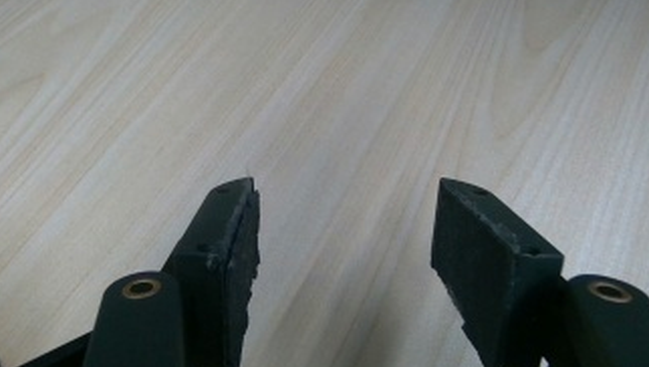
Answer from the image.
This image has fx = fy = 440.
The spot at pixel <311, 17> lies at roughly 0.183 meters from the camera.
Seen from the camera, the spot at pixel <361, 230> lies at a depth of 0.140 meters.
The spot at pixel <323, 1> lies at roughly 0.187 meters from the camera.
